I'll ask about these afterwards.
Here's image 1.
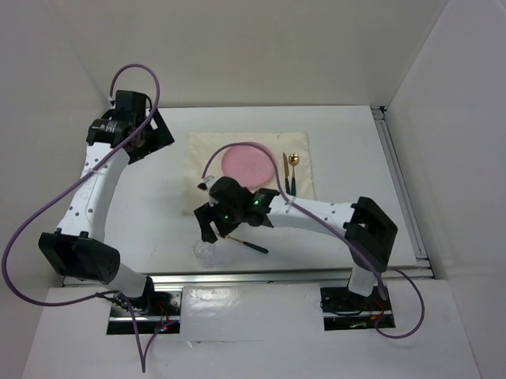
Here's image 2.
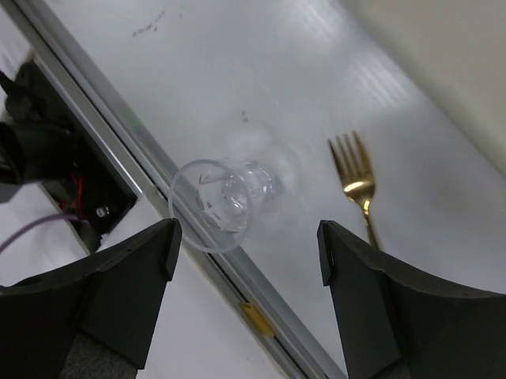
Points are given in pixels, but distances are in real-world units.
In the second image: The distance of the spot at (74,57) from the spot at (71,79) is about 2.3 cm.
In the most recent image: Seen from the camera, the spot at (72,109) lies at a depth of 31.9 cm.
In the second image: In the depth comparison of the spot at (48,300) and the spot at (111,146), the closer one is the spot at (48,300).
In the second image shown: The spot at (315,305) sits 26.5 cm from the camera.
